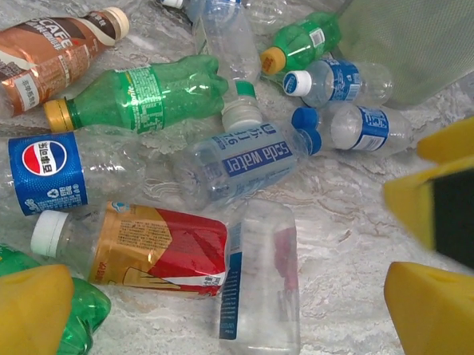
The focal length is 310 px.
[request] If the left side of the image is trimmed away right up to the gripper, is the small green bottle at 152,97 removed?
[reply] yes
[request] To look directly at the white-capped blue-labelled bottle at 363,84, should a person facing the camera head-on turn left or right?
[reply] left
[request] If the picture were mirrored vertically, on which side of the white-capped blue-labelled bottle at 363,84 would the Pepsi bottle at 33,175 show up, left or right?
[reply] left
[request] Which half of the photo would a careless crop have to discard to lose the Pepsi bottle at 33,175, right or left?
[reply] left
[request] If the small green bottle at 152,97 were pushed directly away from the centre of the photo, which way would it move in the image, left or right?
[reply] left
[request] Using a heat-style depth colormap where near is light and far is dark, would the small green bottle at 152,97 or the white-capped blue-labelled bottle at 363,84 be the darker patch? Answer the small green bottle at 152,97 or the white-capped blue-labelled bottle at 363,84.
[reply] the white-capped blue-labelled bottle
